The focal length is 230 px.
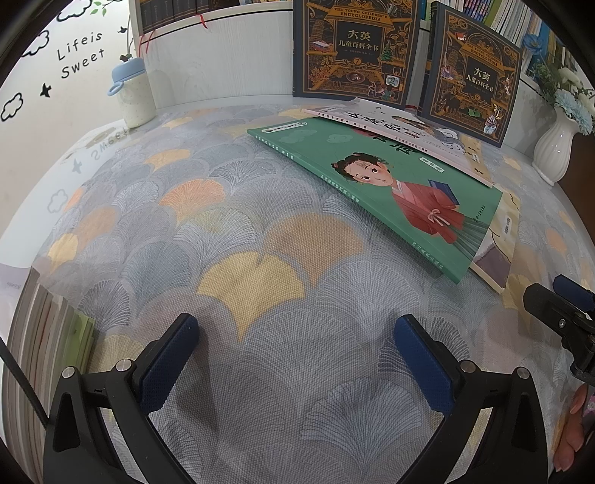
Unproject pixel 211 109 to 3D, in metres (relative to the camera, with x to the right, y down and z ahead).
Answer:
(-0.140, -0.217, 0.316)

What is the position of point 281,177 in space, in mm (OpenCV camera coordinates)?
(-12, -50, 177)

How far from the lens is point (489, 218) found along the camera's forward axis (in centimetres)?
14.0

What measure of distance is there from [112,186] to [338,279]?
9.29 inches

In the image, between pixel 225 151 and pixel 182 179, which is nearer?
pixel 182 179

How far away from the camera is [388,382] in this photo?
0.285 feet

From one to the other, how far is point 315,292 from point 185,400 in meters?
0.09

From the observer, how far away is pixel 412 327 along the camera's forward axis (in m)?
0.09

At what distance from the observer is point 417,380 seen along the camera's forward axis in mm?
73

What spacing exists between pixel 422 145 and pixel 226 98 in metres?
0.35

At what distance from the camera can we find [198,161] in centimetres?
19.7

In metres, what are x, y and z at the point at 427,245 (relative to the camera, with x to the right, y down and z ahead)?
(0.074, 0.001, 0.117)

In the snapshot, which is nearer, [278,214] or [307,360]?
[307,360]

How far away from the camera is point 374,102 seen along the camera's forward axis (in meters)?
0.32

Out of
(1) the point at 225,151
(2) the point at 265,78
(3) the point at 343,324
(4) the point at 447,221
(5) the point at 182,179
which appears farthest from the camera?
(2) the point at 265,78

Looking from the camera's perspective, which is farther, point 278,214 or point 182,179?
point 182,179

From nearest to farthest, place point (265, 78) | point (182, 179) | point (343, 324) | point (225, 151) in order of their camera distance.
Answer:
point (343, 324) → point (182, 179) → point (225, 151) → point (265, 78)

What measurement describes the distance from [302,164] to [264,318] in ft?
0.38

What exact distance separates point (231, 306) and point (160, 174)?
0.511 feet

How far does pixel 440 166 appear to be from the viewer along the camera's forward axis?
186 millimetres

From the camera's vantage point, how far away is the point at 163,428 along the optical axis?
68 mm

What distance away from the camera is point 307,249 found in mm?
134

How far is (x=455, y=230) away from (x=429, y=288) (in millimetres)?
46
